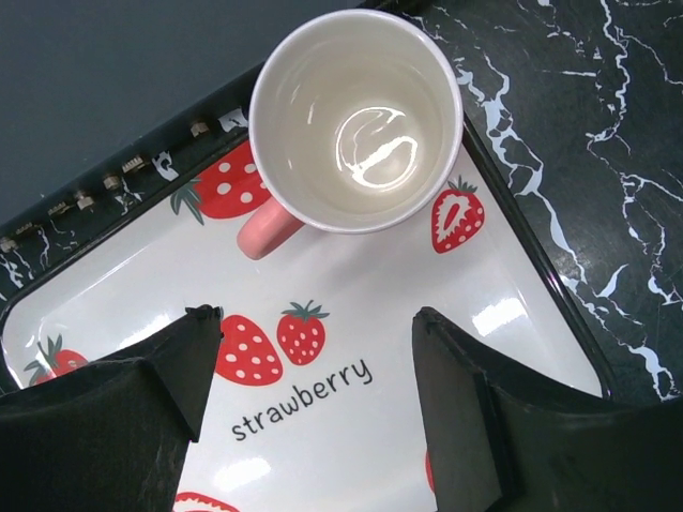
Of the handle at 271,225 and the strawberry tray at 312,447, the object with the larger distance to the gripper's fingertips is the strawberry tray.
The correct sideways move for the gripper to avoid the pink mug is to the left.
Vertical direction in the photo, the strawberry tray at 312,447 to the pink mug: up.
